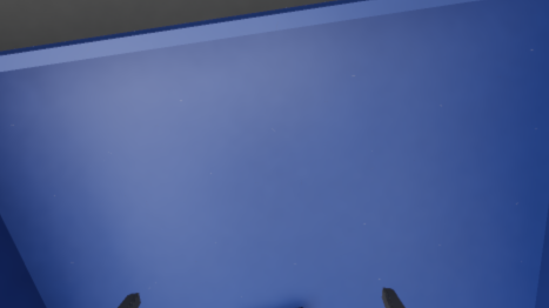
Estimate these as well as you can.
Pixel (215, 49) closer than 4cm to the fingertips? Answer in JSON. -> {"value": false}
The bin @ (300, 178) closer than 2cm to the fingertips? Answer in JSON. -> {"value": false}
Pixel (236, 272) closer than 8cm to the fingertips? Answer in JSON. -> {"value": true}
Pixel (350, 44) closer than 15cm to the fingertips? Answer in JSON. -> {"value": true}
